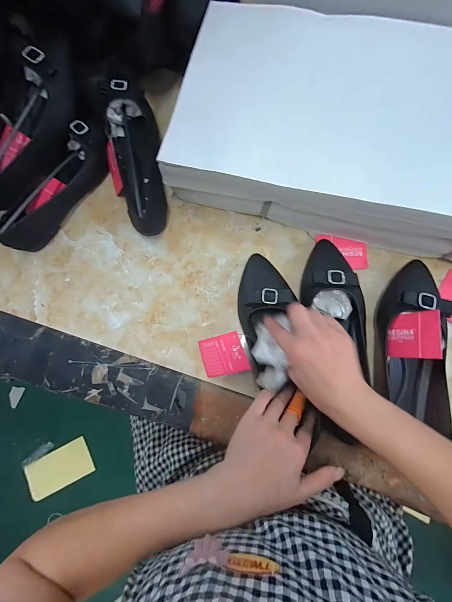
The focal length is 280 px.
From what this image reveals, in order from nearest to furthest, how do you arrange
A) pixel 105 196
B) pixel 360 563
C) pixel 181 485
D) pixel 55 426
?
1. pixel 360 563
2. pixel 181 485
3. pixel 105 196
4. pixel 55 426

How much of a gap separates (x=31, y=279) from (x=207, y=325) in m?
0.300

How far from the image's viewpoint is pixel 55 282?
1.498 ft

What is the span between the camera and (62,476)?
109.7 centimetres

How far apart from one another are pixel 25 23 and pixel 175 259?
18.02 inches

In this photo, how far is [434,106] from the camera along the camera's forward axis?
1.285ft

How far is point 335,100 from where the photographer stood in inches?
17.71

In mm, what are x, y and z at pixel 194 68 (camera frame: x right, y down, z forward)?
(-45, -330, 402)

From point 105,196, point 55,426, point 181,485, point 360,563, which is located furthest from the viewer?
point 55,426

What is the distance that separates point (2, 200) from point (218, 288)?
347 mm

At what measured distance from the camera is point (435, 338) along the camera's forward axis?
1.051 feet

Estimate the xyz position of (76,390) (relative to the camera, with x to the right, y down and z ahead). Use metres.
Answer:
(-0.226, 0.136, 0.430)

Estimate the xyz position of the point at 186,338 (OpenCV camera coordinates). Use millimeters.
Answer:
(-59, 56, 425)

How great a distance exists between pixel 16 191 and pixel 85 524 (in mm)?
455

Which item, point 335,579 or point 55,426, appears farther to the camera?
point 55,426

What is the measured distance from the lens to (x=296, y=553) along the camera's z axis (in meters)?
0.234

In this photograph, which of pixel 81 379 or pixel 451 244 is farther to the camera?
pixel 81 379

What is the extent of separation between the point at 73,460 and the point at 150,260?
1064 millimetres

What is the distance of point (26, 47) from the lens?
0.369 metres

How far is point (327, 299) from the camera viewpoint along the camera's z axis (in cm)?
39.6

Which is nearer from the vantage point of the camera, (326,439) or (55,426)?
(326,439)

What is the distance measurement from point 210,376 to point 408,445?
24.1 centimetres

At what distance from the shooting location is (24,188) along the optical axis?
1.431 ft
